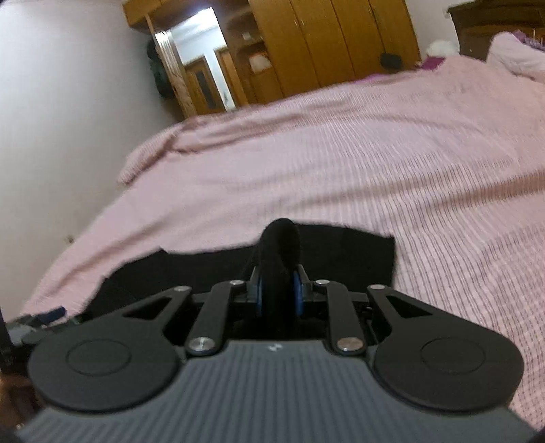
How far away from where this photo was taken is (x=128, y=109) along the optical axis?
226.6 cm

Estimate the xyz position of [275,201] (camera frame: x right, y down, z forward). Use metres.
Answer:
(-0.002, -0.020, 0.418)

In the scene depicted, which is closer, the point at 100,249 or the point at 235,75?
the point at 100,249

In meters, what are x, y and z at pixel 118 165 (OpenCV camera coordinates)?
(-1.547, -0.476, 2.099)

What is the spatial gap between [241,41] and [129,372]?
11.207ft

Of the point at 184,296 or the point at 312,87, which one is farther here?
the point at 312,87

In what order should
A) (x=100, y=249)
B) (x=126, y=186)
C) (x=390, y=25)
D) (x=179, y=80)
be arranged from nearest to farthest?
(x=100, y=249), (x=126, y=186), (x=390, y=25), (x=179, y=80)

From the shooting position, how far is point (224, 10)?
2.31 meters

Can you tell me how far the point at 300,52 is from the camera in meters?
2.24

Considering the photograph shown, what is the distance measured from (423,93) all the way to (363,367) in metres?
0.93

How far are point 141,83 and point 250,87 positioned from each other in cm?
135.7

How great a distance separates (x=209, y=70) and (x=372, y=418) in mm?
3801

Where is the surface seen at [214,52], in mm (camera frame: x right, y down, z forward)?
(-882, -2287, 3007)

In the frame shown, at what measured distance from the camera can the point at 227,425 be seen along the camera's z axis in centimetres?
3.4

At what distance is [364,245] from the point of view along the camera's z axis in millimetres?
273

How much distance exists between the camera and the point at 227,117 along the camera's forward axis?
1.08m

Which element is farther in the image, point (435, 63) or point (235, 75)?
point (235, 75)

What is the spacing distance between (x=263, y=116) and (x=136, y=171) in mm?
642

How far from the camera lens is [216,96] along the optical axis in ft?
10.41

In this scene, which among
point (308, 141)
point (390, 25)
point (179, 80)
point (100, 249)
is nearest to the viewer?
point (100, 249)

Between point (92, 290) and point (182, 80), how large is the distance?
10.083 feet

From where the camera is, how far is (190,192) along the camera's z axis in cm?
60.2

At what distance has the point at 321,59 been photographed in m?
2.23
